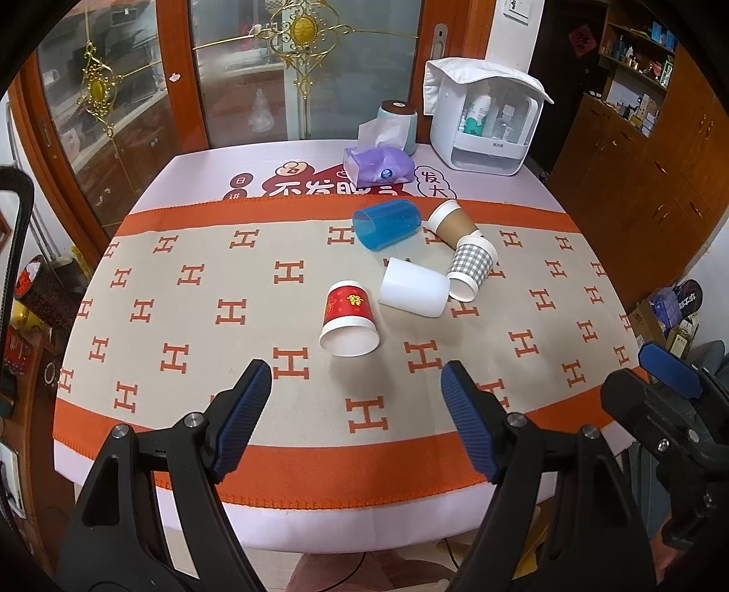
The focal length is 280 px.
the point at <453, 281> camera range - 400 millimetres
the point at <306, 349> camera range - 364 millimetres
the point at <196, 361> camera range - 337 millimetres
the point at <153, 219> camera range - 500 millimetres
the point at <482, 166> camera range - 680 millimetres
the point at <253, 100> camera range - 636 millimetres
